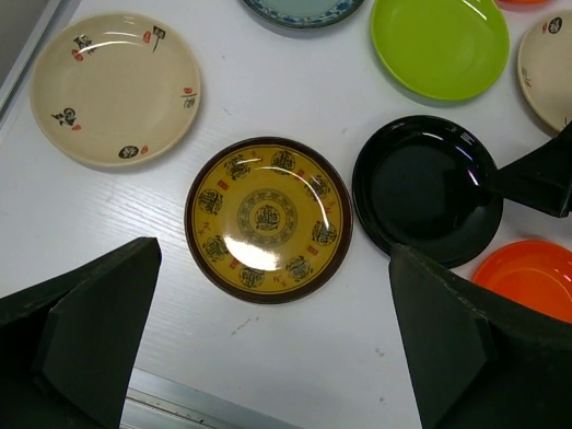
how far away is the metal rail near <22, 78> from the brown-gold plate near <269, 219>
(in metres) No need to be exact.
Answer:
roughly 0.27 metres
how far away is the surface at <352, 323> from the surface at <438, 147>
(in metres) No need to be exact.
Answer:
roughly 0.19 metres
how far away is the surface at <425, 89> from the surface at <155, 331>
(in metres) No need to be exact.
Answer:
roughly 0.35 metres
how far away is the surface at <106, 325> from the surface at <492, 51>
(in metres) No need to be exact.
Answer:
roughly 0.48 metres
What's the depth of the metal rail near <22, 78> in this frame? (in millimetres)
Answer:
roughly 407 millimetres
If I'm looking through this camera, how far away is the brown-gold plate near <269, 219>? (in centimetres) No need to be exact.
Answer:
roughly 40 centimetres
